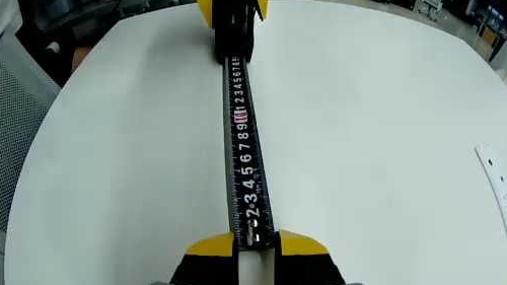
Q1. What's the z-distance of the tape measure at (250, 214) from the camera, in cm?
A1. 12.7 cm

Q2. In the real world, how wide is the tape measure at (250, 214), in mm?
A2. 25 mm

